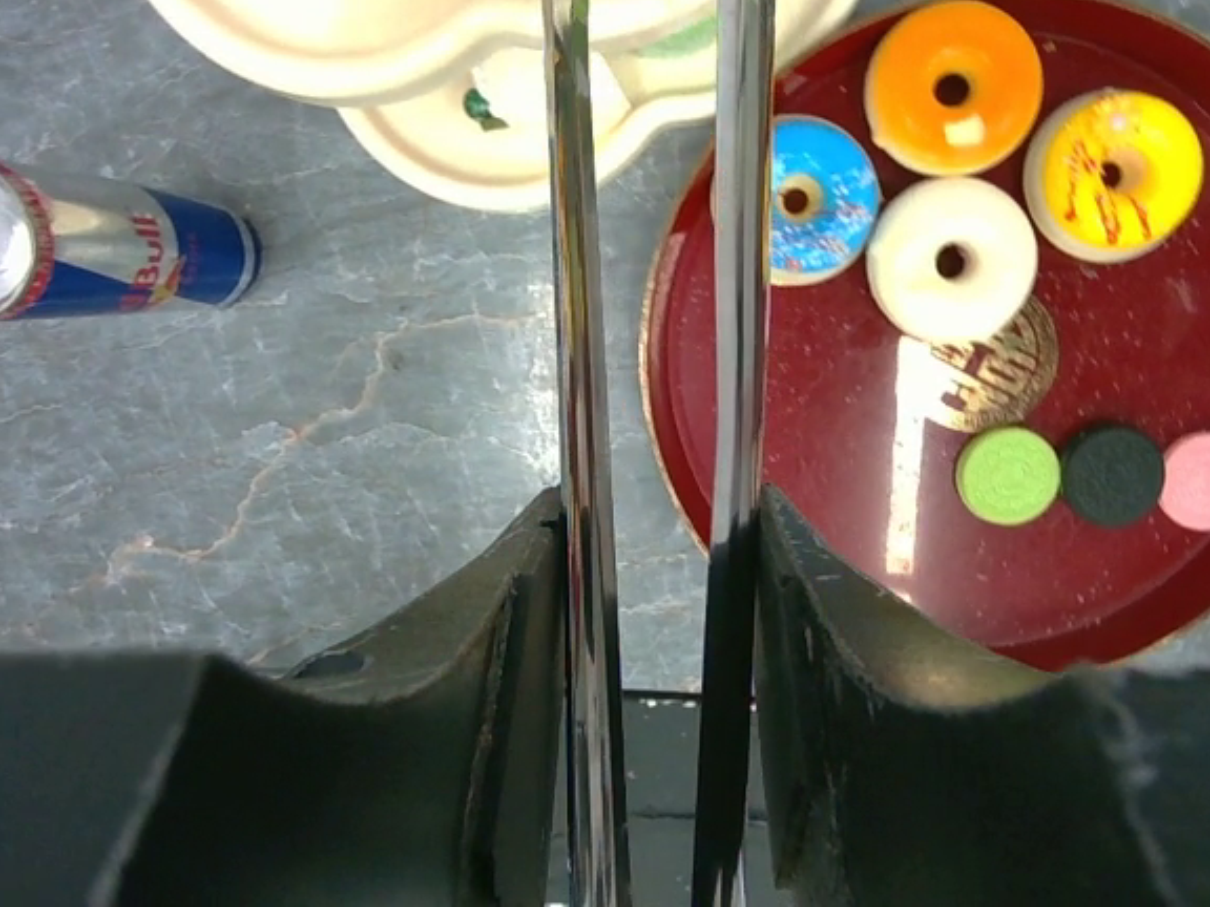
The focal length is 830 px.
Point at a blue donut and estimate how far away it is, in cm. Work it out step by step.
Location: (824, 183)
Edges: (826, 122), (826, 278)
Apparent size = 278 - 122 = 156 px
Real size: about 6.2 cm
Depth = focal length * real size / apparent size = 830 * 6.2 / 156 = 33.0 cm
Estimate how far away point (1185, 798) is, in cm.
3.2
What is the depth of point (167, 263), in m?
0.315
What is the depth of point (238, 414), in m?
0.397
